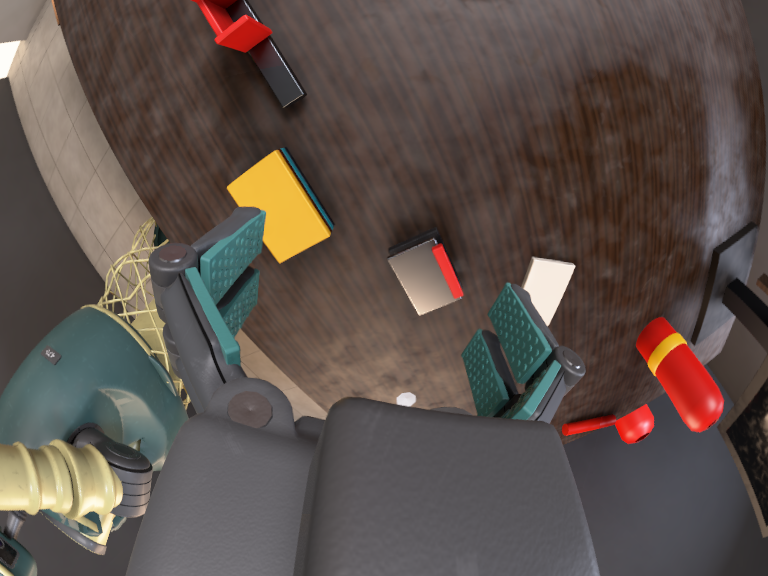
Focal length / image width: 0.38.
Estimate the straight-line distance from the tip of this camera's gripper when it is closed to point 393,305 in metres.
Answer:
0.31

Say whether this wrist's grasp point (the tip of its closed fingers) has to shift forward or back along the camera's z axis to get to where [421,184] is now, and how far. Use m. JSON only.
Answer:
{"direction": "forward", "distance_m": 0.205}

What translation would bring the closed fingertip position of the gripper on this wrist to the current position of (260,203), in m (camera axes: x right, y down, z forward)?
(-0.142, -0.101, 0.179)

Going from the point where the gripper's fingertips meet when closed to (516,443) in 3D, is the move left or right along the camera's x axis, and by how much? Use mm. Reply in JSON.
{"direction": "right", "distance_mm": 19}

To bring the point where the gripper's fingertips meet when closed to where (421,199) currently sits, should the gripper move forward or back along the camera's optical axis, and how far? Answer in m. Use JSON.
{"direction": "forward", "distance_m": 0.215}

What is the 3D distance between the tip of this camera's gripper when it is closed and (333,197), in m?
0.25

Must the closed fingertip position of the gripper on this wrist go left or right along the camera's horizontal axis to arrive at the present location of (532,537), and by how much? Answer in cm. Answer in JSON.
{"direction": "right", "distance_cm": 1.8}

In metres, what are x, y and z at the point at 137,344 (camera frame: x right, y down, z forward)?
(-0.570, 0.131, 0.503)

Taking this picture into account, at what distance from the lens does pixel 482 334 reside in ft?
0.47

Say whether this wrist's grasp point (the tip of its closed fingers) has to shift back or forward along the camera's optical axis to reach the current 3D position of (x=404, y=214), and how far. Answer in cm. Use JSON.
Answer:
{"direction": "forward", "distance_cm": 22.7}

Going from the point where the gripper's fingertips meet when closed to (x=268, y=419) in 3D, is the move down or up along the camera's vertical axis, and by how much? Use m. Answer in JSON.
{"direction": "down", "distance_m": 0.020}

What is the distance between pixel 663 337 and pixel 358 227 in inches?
25.66

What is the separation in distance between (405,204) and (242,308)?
0.28m

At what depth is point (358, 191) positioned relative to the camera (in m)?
0.35

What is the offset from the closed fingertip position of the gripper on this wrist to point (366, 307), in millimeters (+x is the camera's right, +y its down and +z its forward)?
(-23, 27, 309)

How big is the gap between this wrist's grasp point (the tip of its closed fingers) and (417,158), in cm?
24.7

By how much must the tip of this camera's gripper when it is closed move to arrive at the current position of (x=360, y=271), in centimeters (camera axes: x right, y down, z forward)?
(-3.0, -2.5, 27.4)

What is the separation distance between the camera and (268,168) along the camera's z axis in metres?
0.29

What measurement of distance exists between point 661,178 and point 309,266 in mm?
581

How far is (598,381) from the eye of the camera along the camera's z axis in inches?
22.14
